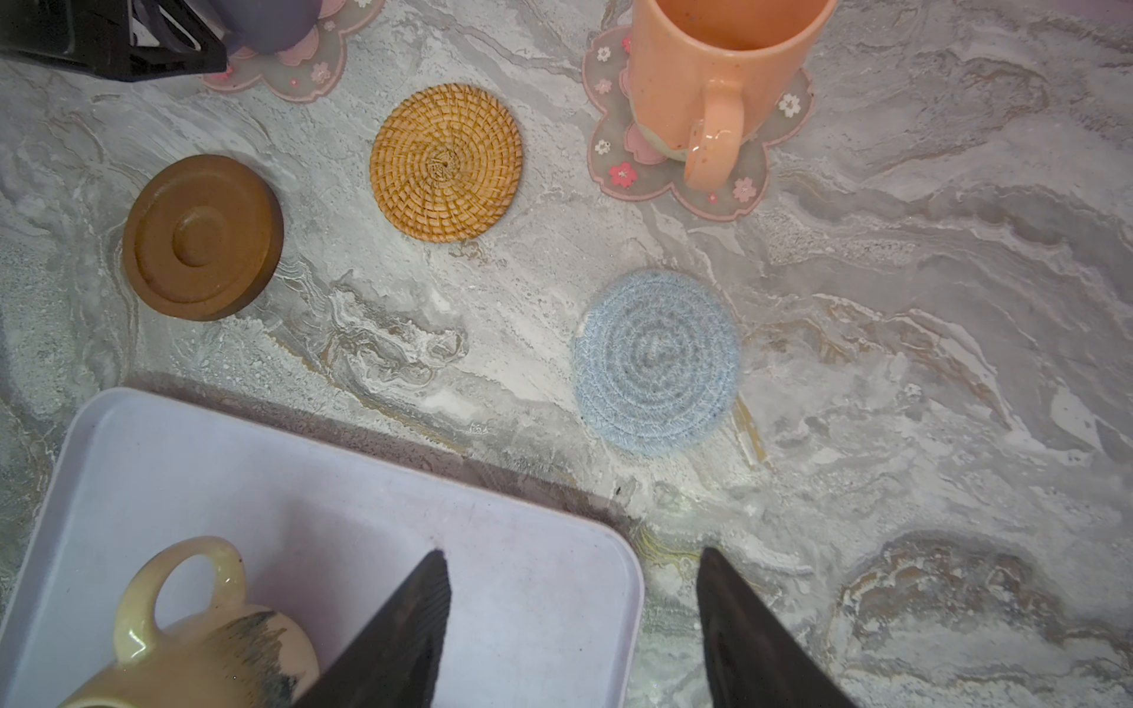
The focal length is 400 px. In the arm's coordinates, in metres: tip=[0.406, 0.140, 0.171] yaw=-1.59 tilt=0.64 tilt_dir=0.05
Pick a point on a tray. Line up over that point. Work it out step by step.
Tray: pixel (307, 490)
Spot straight below the gripper: (581, 480)
Offset right in the picture ≈ -0.177 m
Offset up in the picture ≈ -0.009 m
Picture right, in the arm's axes = (cos(yaw), sin(yaw)) = (cos(-1.59), sin(-1.59)) = (-0.019, -1.000)
Picture up, in the arm's axes = (-sin(yaw), cos(yaw)) = (1.000, -0.019)
Move = offset right · picture right + offset up · picture up = -0.177 · (-0.019, -1.000) + (-0.009) · (1.000, -0.019) = (-0.006, 0.177) m
New position = tip + move = (0.406, 0.140) + (-0.006, 0.177) = (0.400, 0.317) m
Distance to move = √((-0.006)² + 0.177²) = 0.177 m
Already lined up (within 0.02 m)? 0.177 ≥ 0.02, so no
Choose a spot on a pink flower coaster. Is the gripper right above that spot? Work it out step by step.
Pink flower coaster: pixel (301, 68)
Spot straight below the gripper: (581, 480)
Offset right in the picture ≈ -0.208 m
Offset up in the picture ≈ 0.272 m
Picture right, in the arm's axes = (cos(yaw), sin(yaw)) = (cos(-1.59), sin(-1.59)) = (-0.019, -1.000)
Picture up, in the arm's axes = (-sin(yaw), cos(yaw)) = (1.000, -0.019)
Move = offset right · picture right + offset up · picture up = -0.208 · (-0.019, -1.000) + 0.272 · (1.000, -0.019) = (0.276, 0.203) m
New position = tip + move = (0.406, 0.140) + (0.276, 0.203) = (0.682, 0.343) m
Distance to move = √(0.276² + 0.203²) = 0.343 m
Lined up (within 0.02 m)? 0.343 ≥ 0.02, so no
